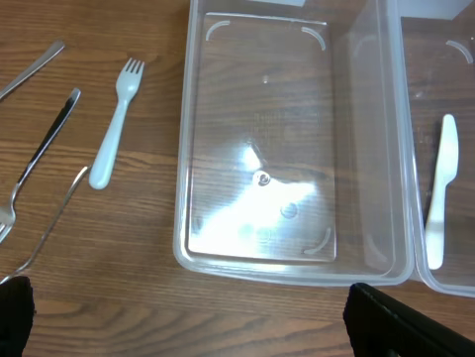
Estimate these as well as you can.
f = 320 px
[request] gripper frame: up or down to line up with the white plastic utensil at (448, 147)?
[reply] down
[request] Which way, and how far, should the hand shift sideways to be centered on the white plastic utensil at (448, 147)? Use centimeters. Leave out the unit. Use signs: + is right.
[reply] 29.4
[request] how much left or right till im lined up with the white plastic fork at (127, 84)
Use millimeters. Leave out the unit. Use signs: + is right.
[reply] -74
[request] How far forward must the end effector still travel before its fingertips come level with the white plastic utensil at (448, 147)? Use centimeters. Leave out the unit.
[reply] 27.3
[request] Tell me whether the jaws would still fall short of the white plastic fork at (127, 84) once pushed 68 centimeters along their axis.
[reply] nope
